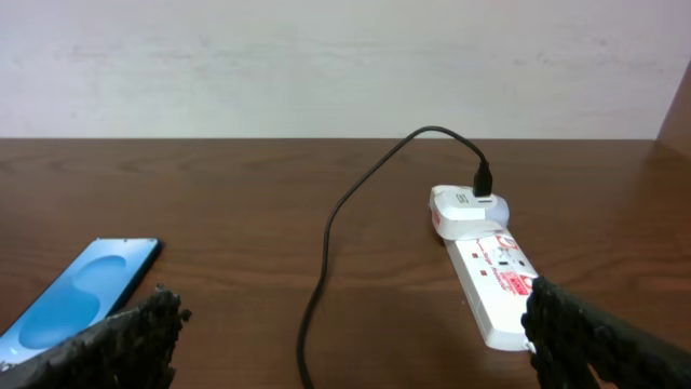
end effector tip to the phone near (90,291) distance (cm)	30.9
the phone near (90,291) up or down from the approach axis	down
